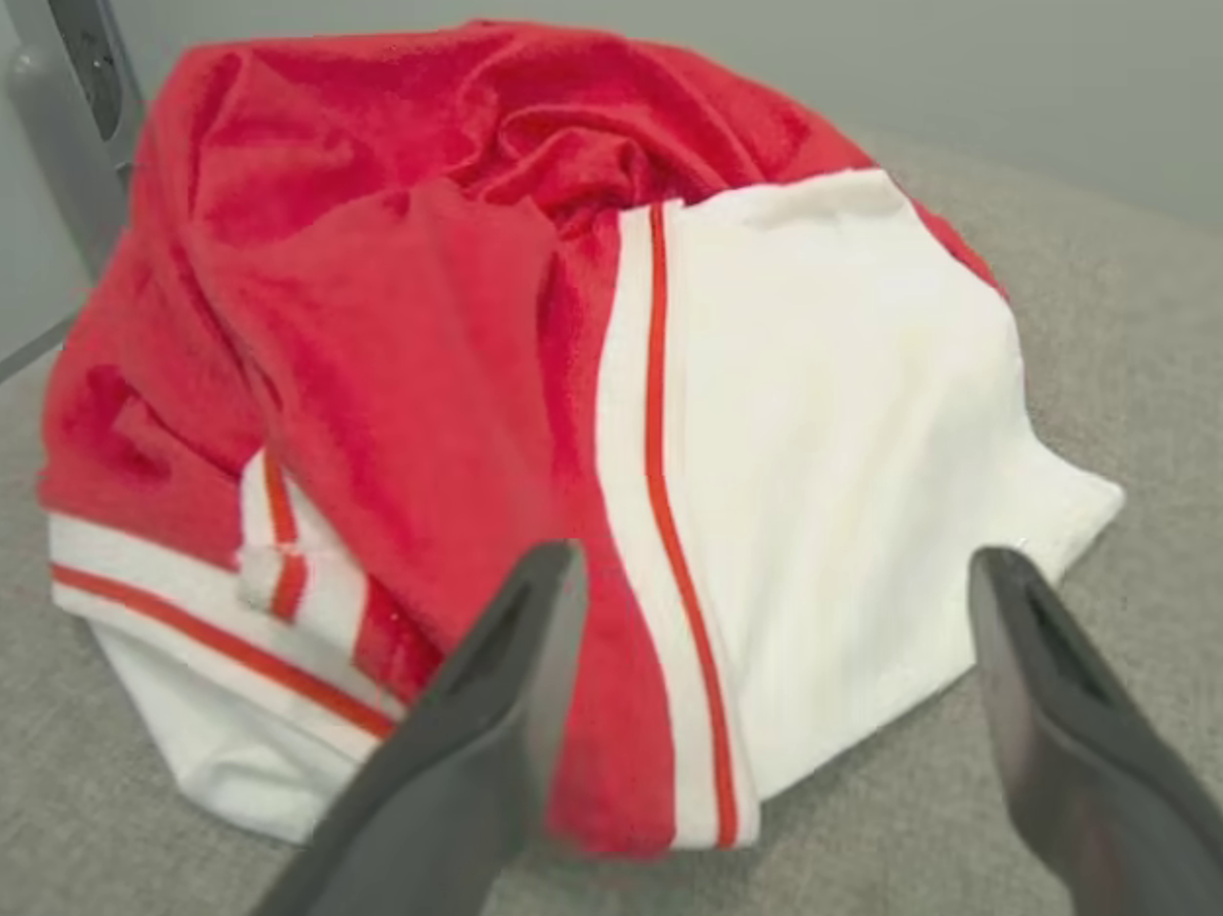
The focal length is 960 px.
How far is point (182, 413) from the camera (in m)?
0.156
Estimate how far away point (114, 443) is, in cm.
17.1
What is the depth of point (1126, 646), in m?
0.192
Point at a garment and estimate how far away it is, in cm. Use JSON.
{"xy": [537, 398], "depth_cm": 16.3}
